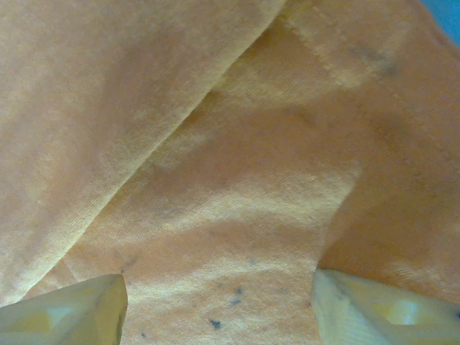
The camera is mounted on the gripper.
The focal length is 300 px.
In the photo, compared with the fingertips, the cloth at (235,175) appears higher.
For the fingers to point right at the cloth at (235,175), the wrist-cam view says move up.
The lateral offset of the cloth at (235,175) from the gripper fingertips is 0.005m to the right.
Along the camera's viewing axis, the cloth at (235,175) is 0.094m out.
